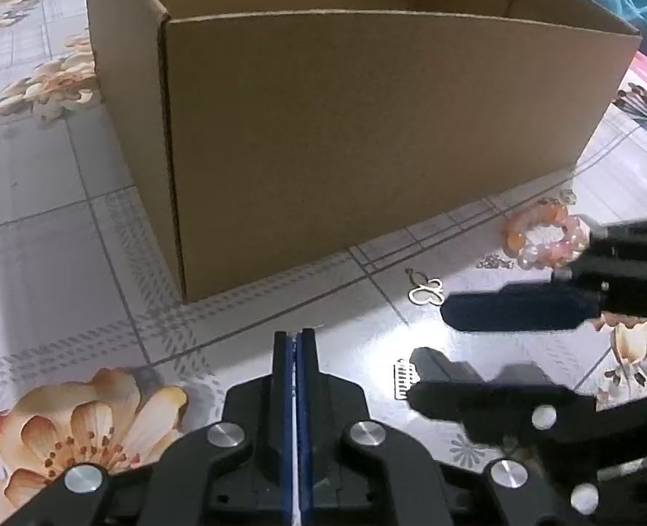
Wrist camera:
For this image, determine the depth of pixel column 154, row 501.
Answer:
6.0 cm.
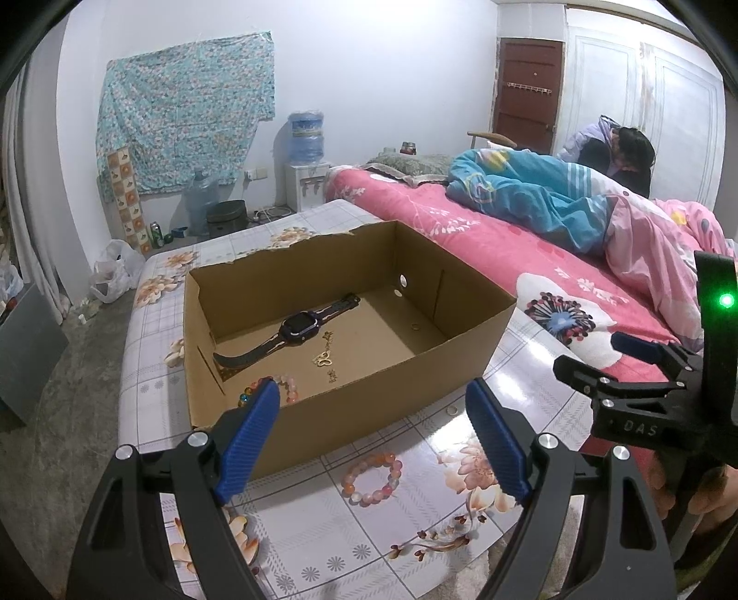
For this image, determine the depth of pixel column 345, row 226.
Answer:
61.6 cm.
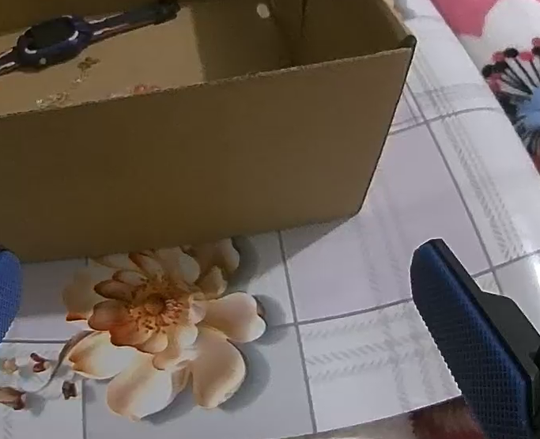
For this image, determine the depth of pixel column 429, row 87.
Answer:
29.2 cm.
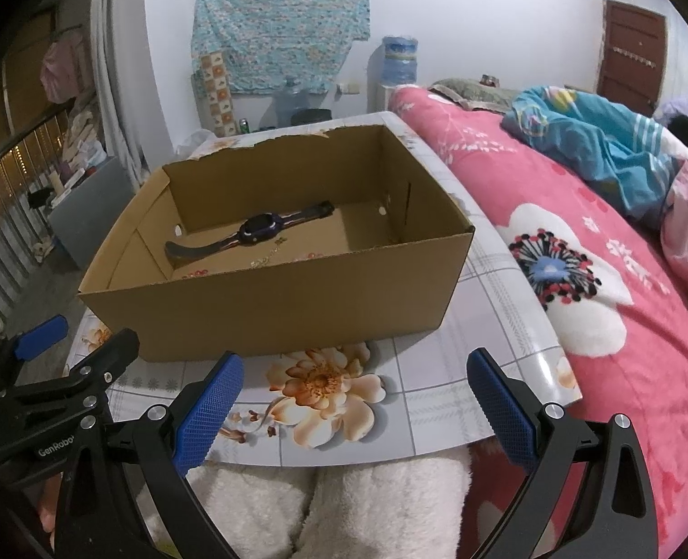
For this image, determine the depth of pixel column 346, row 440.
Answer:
18.7 cm.
